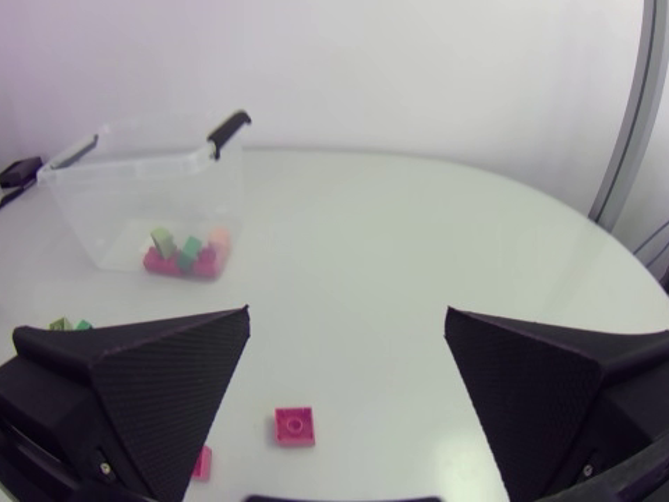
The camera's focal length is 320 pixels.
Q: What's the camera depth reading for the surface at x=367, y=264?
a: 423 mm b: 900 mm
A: a
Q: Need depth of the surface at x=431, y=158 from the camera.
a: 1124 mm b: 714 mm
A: b
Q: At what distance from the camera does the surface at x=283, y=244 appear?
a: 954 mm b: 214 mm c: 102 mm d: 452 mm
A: d
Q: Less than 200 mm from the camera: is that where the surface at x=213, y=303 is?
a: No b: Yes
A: a
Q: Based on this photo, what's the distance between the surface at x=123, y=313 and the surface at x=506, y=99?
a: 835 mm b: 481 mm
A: a
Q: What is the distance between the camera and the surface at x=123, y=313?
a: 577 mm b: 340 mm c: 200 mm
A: b
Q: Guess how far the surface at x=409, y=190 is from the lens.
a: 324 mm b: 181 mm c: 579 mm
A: c
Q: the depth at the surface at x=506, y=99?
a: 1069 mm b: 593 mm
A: b
